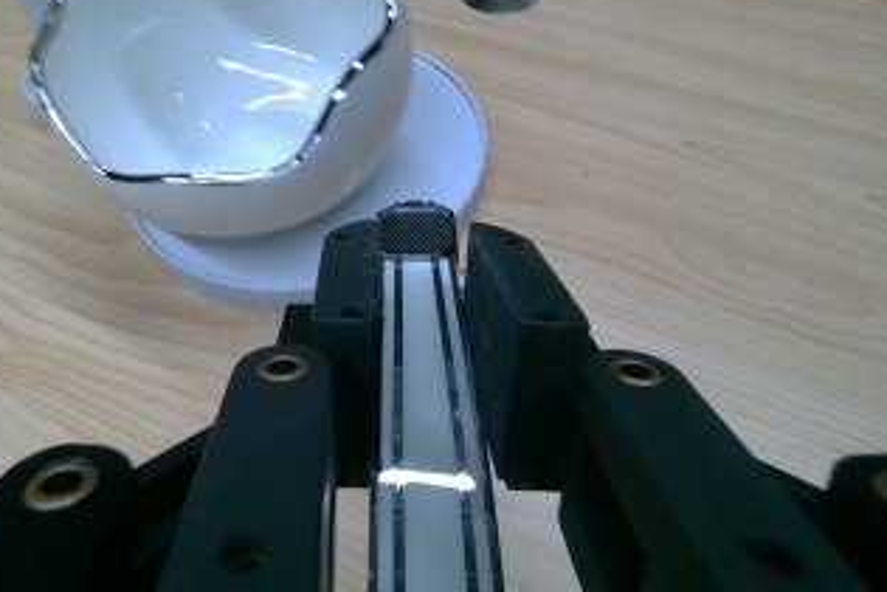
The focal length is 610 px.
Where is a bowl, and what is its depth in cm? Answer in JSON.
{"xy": [223, 49], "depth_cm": 27.9}
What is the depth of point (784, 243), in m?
0.248
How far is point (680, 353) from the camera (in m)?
0.222
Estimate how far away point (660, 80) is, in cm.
31.3
